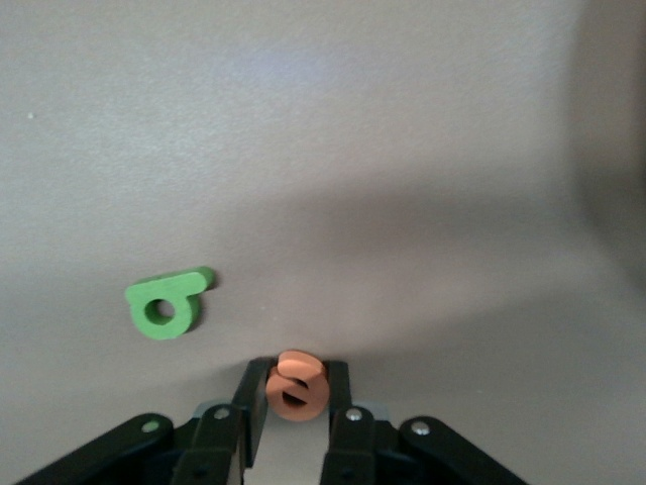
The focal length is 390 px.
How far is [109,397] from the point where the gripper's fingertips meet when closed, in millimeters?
81

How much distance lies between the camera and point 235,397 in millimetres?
130

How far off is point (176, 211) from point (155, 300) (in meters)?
0.036

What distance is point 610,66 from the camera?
0.132 meters

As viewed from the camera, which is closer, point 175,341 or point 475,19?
point 475,19

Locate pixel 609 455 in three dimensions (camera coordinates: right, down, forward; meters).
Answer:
(0.117, 0.087, 0.160)

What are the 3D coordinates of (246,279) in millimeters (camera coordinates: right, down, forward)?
(-31, 14, 152)

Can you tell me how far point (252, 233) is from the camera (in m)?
0.149

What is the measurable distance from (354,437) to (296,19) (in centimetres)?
13.5

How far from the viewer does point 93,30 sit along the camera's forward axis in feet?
0.453

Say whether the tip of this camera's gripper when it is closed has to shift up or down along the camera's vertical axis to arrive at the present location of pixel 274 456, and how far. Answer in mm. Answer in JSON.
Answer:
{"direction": "down", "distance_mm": 31}

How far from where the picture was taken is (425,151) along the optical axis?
0.141m

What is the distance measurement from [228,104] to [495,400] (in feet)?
0.509

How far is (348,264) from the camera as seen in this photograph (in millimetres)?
150

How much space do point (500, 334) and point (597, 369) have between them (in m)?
0.042

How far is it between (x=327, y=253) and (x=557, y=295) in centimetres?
9.0

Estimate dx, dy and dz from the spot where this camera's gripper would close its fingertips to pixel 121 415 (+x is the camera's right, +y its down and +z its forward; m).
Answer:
(-0.077, 0.014, 0.002)

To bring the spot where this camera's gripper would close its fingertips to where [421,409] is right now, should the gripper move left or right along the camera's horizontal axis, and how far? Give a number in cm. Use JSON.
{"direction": "right", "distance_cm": 5.0}

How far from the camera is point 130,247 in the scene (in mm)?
152

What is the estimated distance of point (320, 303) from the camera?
0.502ft

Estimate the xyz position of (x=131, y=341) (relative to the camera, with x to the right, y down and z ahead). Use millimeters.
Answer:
(-80, 40, 160)

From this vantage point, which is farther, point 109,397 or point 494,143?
point 109,397

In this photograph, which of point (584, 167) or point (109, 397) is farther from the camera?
point (109, 397)

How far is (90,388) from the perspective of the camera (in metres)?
0.164

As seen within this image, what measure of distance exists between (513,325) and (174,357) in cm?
13.7
